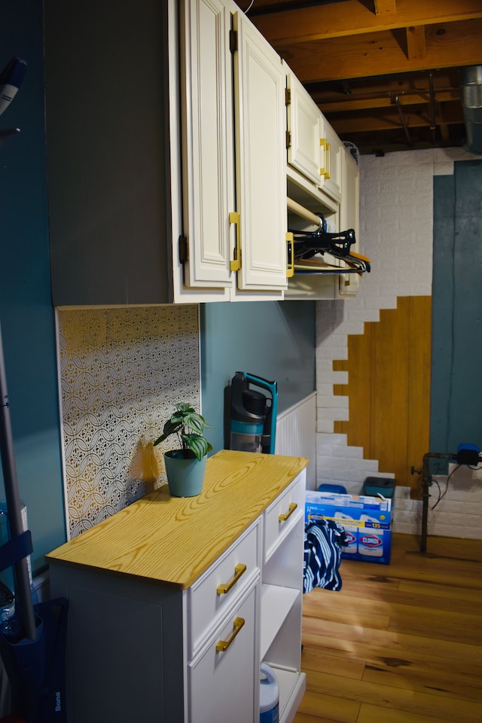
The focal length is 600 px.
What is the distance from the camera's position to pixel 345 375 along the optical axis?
4047mm

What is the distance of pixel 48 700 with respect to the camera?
1.24 metres

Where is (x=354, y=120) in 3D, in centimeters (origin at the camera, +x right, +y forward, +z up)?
(65, 341, 137)

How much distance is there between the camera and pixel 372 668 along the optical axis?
8.05 feet

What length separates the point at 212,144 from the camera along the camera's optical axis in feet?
4.75

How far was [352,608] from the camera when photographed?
2.96 metres

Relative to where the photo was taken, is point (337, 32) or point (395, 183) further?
point (395, 183)

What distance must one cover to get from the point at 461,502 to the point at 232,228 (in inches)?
116

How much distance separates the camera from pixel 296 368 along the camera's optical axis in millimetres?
3562

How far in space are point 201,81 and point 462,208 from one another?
2.76 meters

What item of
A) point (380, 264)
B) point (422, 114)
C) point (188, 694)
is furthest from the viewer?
point (380, 264)

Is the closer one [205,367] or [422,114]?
[205,367]

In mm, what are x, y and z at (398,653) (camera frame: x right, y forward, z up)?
(677, 2562, -1253)

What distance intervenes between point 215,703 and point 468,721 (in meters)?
1.23

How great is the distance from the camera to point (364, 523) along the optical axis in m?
3.46

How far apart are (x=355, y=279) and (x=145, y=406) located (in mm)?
1912

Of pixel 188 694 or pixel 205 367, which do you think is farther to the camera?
pixel 205 367

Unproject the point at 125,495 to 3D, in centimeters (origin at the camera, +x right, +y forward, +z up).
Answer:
(-33, 172, -39)

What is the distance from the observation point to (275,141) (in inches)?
73.5

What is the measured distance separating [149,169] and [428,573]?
2877mm

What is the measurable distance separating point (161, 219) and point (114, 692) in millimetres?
1054

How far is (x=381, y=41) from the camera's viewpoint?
2.48 metres

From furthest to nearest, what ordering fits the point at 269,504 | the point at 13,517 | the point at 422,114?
1. the point at 422,114
2. the point at 269,504
3. the point at 13,517
